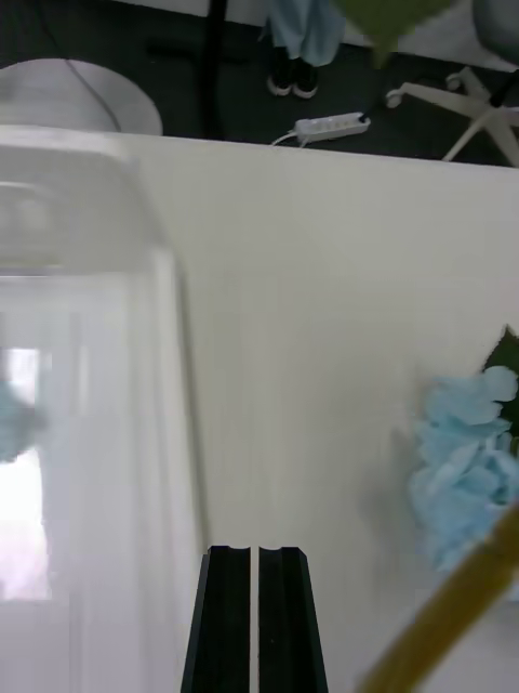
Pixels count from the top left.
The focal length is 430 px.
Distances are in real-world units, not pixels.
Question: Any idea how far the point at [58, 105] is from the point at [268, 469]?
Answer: 1407 millimeters

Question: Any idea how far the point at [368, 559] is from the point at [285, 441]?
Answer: 100 millimeters

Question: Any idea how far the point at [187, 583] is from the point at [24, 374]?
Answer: 175 millimeters

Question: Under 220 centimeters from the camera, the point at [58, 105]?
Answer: Yes

